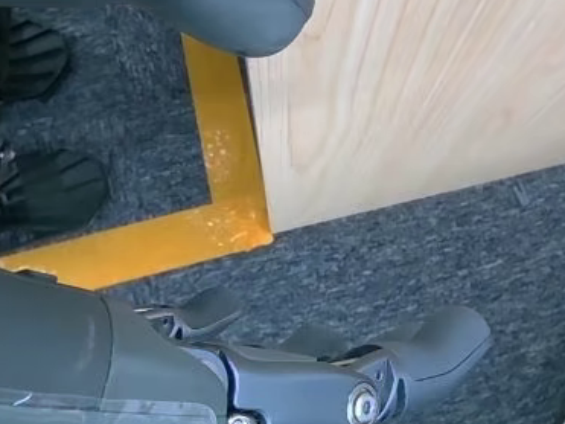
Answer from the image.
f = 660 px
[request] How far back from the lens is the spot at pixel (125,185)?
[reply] about 0.760 meters
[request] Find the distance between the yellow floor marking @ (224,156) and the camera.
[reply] about 0.767 meters
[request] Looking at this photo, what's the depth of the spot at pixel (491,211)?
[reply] about 0.759 meters
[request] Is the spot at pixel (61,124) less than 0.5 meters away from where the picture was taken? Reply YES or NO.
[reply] NO
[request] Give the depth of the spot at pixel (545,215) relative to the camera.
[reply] about 0.758 meters
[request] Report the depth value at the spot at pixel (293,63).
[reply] about 0.309 meters
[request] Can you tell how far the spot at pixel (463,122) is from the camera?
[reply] about 0.482 meters
